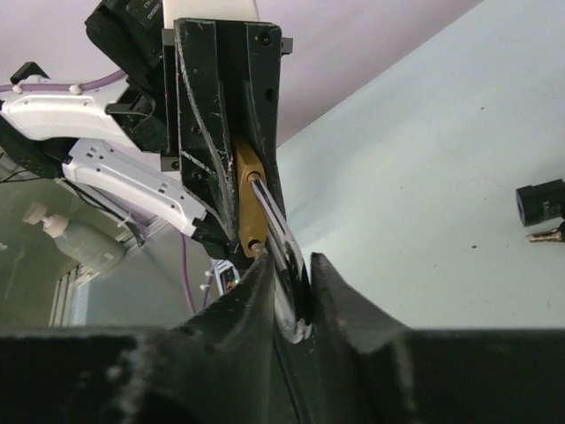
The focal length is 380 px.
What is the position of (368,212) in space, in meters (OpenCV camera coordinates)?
(0.137, 0.001, 0.599)

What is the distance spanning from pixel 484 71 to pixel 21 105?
0.686m

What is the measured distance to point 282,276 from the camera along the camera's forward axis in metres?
0.140

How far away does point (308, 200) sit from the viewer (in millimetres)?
689

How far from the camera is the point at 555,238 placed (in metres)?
0.426

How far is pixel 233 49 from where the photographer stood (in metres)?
0.224

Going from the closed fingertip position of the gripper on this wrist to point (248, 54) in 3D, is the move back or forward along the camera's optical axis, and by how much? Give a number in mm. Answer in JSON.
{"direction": "forward", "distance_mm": 68}

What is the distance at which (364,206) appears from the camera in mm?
611

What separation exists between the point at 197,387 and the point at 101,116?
0.411 meters

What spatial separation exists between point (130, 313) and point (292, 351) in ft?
1.330

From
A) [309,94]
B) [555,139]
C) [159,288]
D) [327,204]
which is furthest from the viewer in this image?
[309,94]

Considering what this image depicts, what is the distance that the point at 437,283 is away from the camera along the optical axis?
1.561 feet

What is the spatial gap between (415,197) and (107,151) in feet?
1.469

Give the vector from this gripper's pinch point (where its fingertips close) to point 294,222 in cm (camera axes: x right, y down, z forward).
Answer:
(1.7, 0.0, 52.6)

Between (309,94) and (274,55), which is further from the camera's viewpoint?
(309,94)

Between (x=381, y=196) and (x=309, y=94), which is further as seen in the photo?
(x=309, y=94)

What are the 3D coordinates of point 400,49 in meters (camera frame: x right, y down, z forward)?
(0.265, -0.364, 0.844)

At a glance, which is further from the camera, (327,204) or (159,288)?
(159,288)

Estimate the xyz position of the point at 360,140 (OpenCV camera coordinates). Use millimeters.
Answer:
(146, -132, 705)

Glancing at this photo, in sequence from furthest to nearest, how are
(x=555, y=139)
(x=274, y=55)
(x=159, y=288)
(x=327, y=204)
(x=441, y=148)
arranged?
(x=159, y=288)
(x=327, y=204)
(x=441, y=148)
(x=555, y=139)
(x=274, y=55)

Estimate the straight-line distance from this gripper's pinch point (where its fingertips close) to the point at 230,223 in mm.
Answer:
55

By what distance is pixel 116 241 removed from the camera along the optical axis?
90.0 centimetres

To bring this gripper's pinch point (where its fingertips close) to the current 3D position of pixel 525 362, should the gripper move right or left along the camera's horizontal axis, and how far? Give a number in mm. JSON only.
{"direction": "right", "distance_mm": 17}

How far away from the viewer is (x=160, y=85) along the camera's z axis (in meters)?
0.324

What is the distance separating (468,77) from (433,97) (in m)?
0.067

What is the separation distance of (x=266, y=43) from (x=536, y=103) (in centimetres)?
51.1

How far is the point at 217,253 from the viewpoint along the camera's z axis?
565mm
